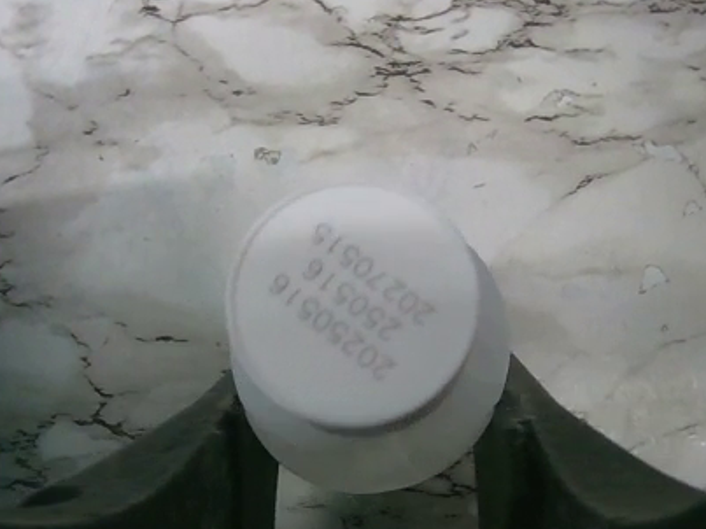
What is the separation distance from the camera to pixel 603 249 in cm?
17.1

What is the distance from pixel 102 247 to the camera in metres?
0.195

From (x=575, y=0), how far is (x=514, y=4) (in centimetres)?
1.7

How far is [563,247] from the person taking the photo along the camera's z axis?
6.80 inches

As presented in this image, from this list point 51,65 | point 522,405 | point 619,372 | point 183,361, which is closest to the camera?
point 522,405

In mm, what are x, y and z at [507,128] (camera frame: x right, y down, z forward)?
(41, -36, 182)

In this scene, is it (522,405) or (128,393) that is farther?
(128,393)

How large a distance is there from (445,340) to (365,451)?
0.082ft

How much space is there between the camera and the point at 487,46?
7.42 inches

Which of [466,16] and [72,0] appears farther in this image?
[72,0]

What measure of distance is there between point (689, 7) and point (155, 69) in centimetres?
15.1

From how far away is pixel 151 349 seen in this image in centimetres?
18.6

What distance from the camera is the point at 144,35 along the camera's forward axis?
208 millimetres

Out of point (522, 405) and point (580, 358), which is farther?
point (580, 358)

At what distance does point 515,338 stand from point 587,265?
0.026 metres

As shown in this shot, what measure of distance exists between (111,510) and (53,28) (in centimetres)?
18.5

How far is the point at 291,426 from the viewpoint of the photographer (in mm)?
100

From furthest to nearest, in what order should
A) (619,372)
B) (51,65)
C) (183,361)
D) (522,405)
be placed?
(51,65)
(183,361)
(619,372)
(522,405)

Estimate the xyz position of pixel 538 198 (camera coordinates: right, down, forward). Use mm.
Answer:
(48, -17, 177)

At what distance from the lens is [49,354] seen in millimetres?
191

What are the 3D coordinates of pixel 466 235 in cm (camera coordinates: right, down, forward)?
(3.0, -0.7, 17.8)

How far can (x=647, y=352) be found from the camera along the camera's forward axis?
0.537 feet

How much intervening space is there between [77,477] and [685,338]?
139mm
